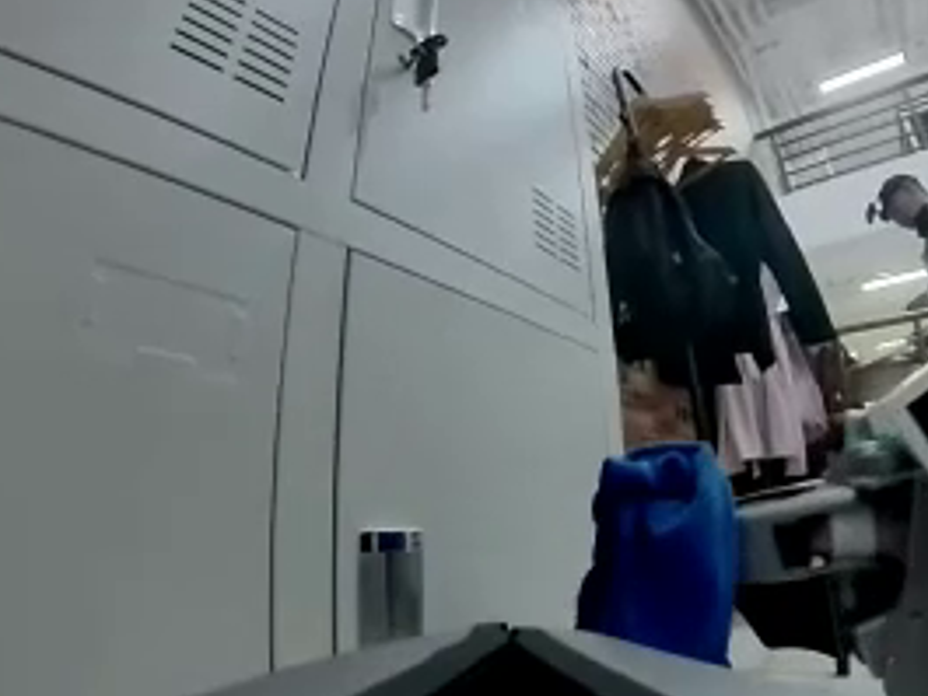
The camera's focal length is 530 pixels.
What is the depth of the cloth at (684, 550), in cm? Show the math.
Physical size ≈ 5.8 cm
Edge pixels: (598, 537), (736, 558)
Size in pixels = √((736 - 598)² + (558 - 537)²) = 140 px
Distance from the camera = focal length · physical size / size in pixels = 530 · 5.8 / 140 = 22.0 cm
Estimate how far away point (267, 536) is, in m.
0.206
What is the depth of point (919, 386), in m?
0.188
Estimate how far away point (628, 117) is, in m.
1.278
